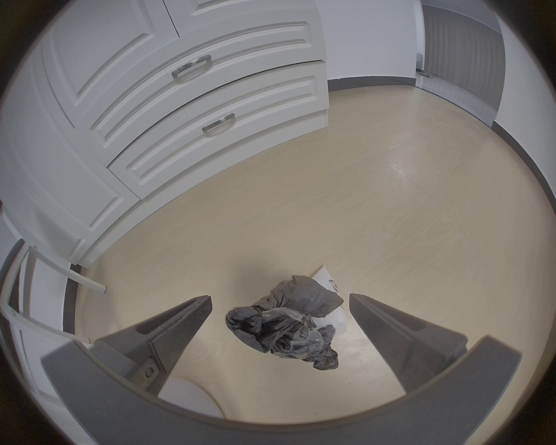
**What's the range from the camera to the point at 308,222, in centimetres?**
~33 cm

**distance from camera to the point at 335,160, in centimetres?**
~42 cm

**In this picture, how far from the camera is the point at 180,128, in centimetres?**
~35 cm

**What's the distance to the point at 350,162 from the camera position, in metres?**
~0.40 m

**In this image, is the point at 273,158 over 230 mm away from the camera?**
Yes

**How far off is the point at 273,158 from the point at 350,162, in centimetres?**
~25 cm

